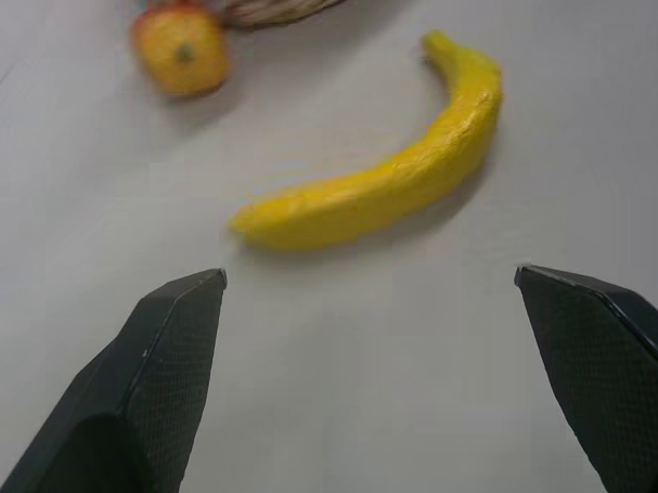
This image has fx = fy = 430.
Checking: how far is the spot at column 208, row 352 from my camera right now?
The depth of the spot at column 208, row 352 is 3.5 inches.
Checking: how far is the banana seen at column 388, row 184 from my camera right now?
The depth of the banana seen at column 388, row 184 is 6.8 inches.
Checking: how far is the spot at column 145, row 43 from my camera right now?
The depth of the spot at column 145, row 43 is 9.3 inches.
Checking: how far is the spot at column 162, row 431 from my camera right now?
The depth of the spot at column 162, row 431 is 2.5 inches.
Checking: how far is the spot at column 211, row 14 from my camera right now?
The depth of the spot at column 211, row 14 is 9.7 inches.
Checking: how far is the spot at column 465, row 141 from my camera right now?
The depth of the spot at column 465, row 141 is 7.1 inches.
